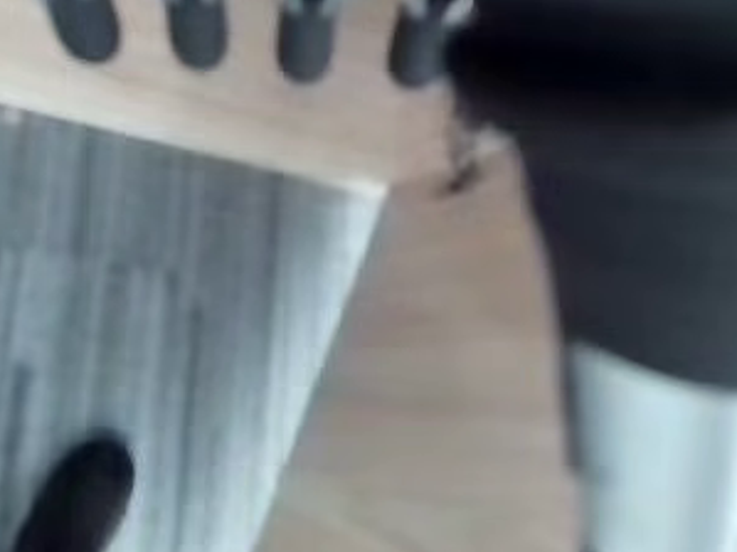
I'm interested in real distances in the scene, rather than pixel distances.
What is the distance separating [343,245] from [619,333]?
2.349 ft

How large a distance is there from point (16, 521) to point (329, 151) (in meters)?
0.418

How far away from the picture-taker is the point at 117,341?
625 mm

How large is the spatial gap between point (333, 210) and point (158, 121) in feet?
0.706

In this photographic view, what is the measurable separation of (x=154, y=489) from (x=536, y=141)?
0.636 metres

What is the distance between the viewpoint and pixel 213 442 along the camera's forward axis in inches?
26.55

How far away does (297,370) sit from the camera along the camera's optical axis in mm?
735

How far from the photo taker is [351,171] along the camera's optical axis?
2.490 feet

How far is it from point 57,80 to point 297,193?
26.4 centimetres

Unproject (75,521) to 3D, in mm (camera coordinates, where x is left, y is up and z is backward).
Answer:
(221, -182, -561)

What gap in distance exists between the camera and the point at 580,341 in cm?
7.3

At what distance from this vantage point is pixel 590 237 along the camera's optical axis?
0.066 m

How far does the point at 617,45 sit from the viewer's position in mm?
52

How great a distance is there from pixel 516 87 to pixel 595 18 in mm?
11

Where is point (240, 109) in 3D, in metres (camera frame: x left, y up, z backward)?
(0.116, 0.152, -0.656)

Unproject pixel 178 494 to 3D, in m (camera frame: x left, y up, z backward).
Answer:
(0.165, -0.185, -0.651)

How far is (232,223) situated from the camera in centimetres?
70.3

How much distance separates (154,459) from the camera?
0.640 m
